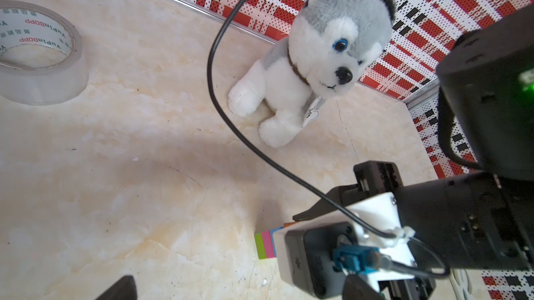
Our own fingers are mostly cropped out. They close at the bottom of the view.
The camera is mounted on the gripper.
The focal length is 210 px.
How far must I push the gripper forward so the fingertips line up with the husky plush? Report lengths in cm. Digits only.
22.2
Gripper aimed at the husky plush, within 5cm? Return a boolean.
false
